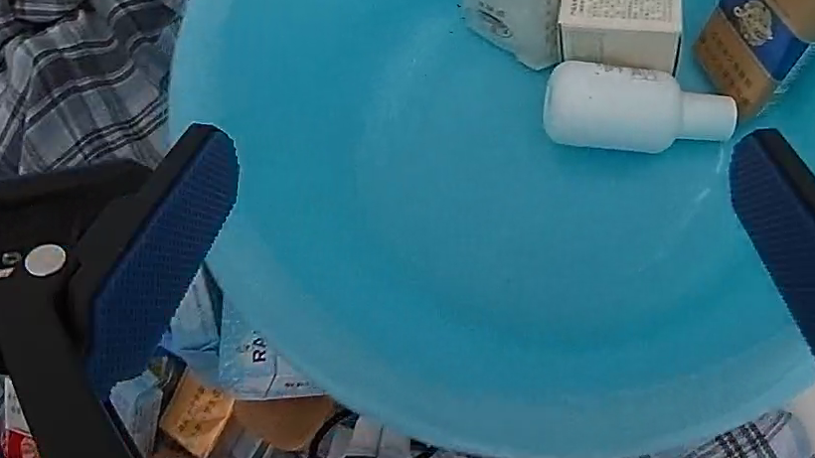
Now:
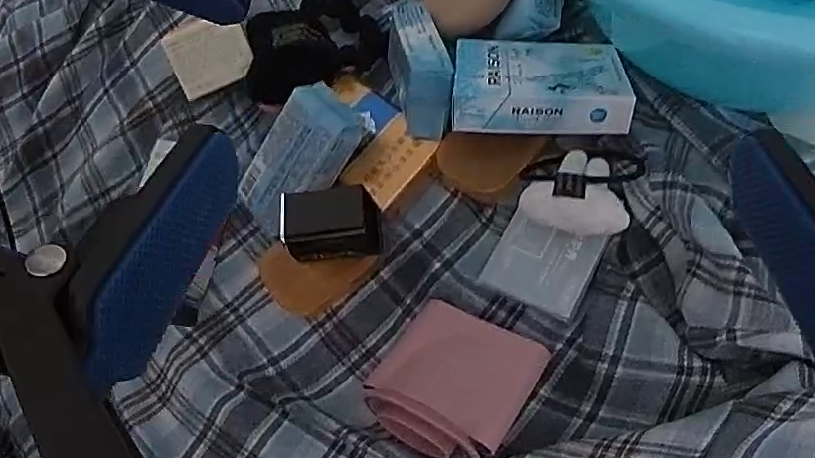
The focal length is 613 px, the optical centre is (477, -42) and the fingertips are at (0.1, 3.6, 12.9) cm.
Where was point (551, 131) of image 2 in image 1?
[332, 398]
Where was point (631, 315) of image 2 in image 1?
out of view
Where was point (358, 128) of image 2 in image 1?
[155, 387]
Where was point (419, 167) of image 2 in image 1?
[224, 420]
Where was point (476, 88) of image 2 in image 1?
[241, 368]
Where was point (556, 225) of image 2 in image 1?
out of view
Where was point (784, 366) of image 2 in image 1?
out of view
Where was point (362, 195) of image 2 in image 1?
out of view
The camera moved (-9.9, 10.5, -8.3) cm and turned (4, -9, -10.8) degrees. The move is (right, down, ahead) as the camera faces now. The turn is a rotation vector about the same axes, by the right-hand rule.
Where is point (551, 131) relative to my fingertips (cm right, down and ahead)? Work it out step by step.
In image 1: (332, 398)
Lens distortion: too large to triangulate
Depth by eye: about 28.7 cm
Right of the camera: about 3.5 cm
Down from the camera: about 8.4 cm
Offset = (right, down, depth) - fingertips = (3.5, 8.4, 28.7) - (0.1, 3.6, 12.9) = (3.4, 4.8, 15.8) cm
Between the fingers? no
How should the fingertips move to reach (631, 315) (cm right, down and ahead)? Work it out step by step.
In image 1: out of view, so can't triangulate
Depth by eye: about 23.2 cm
Right of the camera: about 6.8 cm
Down from the camera: about 15.8 cm
Offset = (right, down, depth) - fingertips = (6.8, 15.8, 23.2) - (0.1, 3.6, 12.9) = (6.7, 12.2, 10.3) cm
Between the fingers? no
